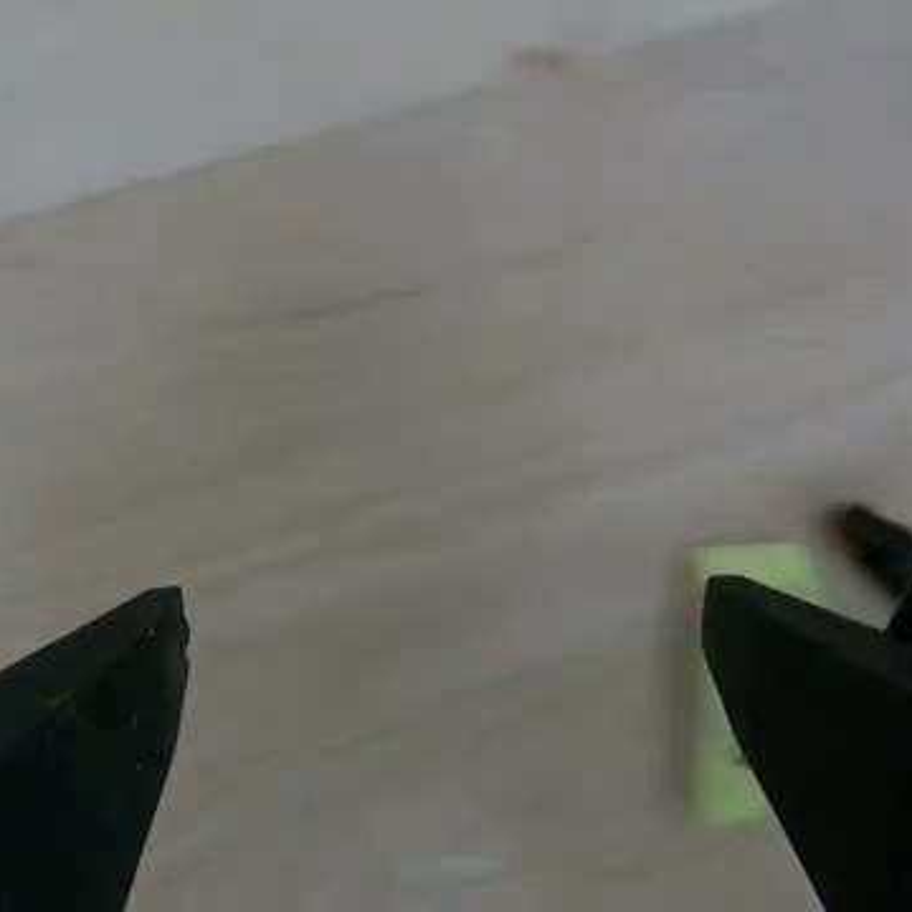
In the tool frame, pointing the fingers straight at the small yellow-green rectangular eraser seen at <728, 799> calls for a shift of 5.8 cm to the right and 5.7 cm down.
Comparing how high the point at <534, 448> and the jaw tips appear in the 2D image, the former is higher.
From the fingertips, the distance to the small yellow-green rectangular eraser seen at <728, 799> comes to 8.6 cm.
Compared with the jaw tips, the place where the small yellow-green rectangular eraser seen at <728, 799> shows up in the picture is lower.
